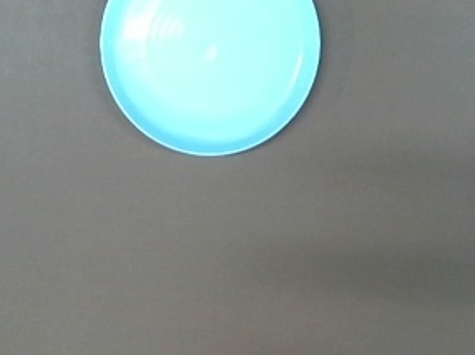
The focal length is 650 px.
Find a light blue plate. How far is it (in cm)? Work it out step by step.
Location: (210, 24)
Endpoints: (100, 43), (319, 43)
Apparent span = 319 − 100 = 219 px
Real span ≈ 18.5 cm
Depth = focal length × real span ÷ apparent span = 650 × 18.5 ÷ 219 = 54.9 cm
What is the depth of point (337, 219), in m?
0.58
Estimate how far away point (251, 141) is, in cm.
56.0
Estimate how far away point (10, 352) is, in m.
0.62
